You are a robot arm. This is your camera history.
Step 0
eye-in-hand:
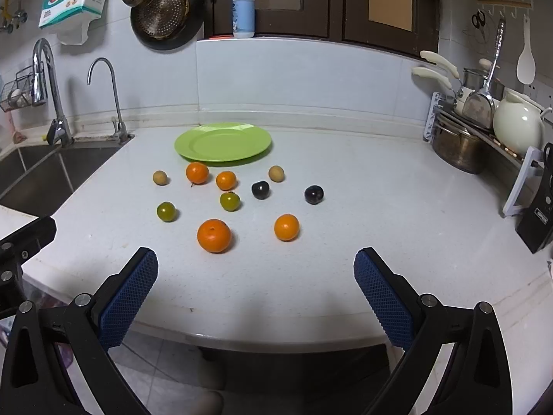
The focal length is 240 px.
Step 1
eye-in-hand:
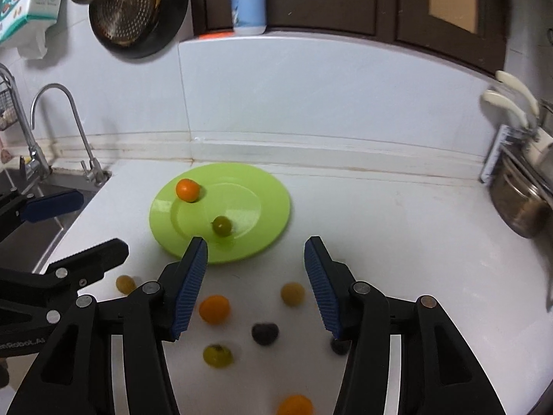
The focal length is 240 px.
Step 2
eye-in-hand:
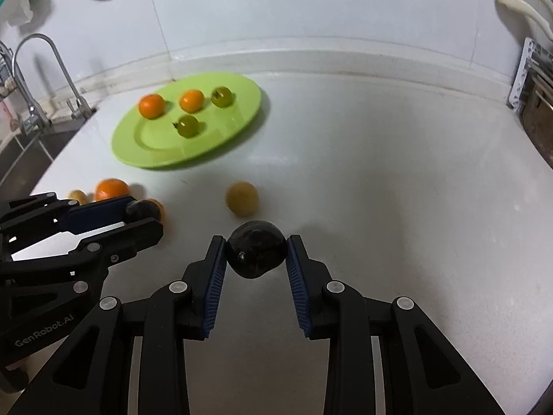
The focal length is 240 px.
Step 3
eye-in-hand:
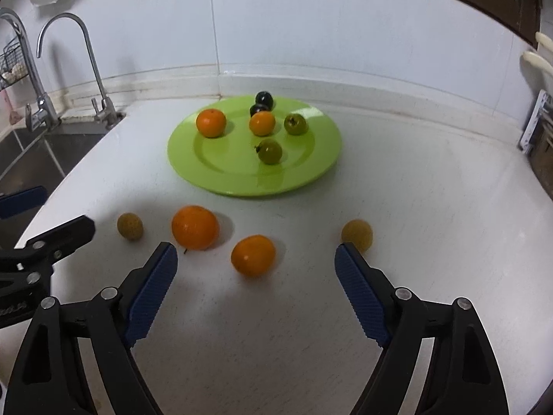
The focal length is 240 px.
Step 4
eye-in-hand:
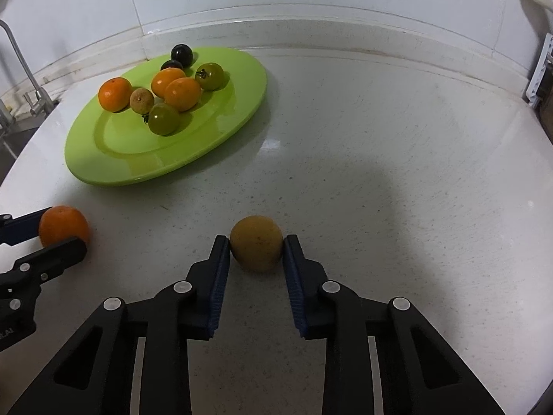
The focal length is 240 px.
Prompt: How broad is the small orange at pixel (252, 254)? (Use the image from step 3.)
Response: 3.4cm

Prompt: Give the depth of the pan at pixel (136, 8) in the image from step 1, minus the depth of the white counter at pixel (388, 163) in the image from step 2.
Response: 7.2cm

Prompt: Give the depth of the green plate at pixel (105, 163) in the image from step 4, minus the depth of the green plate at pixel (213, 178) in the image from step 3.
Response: -7.4cm

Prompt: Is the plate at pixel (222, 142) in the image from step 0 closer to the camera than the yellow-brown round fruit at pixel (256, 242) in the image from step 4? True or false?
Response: false

